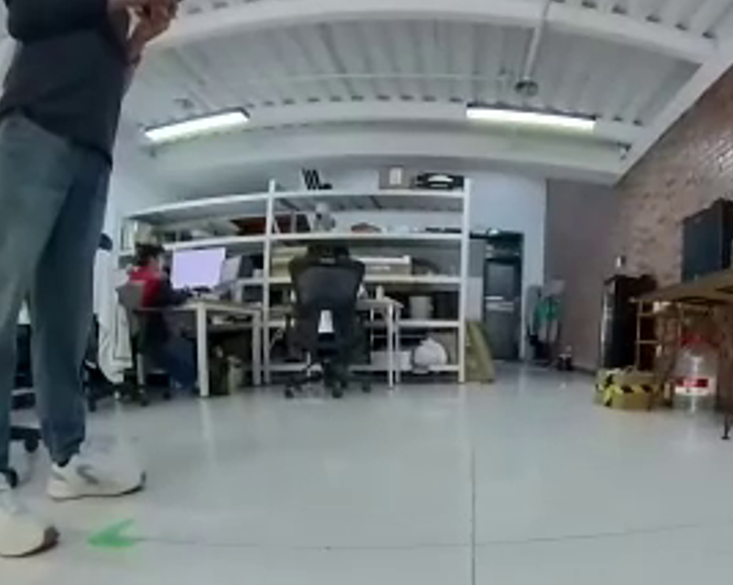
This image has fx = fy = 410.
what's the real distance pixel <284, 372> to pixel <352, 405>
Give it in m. ~2.00 meters
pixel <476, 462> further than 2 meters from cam no
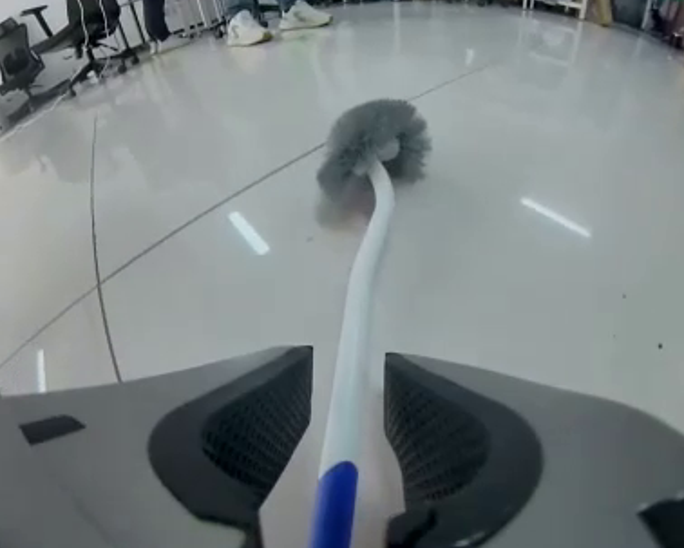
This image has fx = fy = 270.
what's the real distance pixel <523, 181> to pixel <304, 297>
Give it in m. ~0.22 meters
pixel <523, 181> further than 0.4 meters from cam no
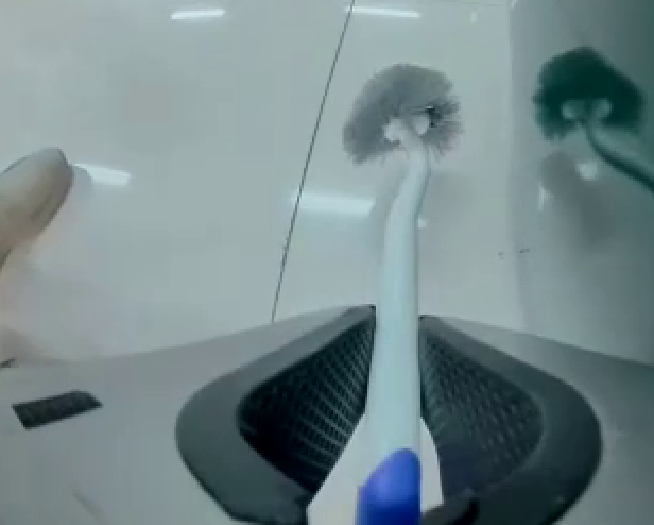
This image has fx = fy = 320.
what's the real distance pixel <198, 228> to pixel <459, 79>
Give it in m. ~0.37 meters
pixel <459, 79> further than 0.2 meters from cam yes
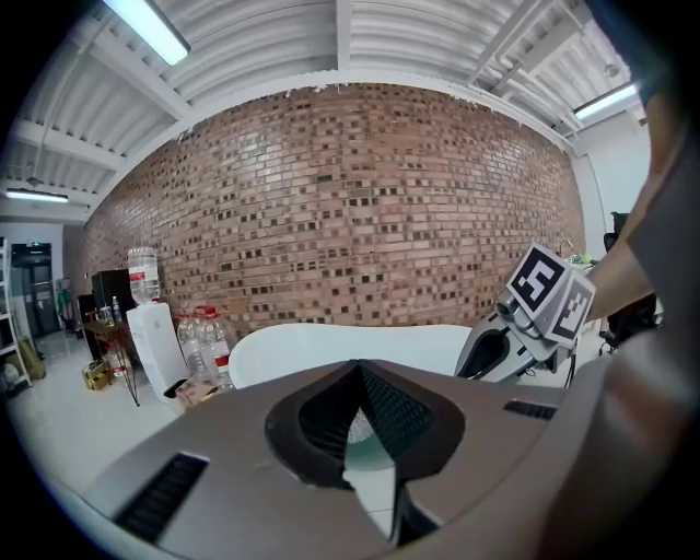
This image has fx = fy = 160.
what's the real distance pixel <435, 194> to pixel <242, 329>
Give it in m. ~1.69 meters
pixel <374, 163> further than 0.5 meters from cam yes
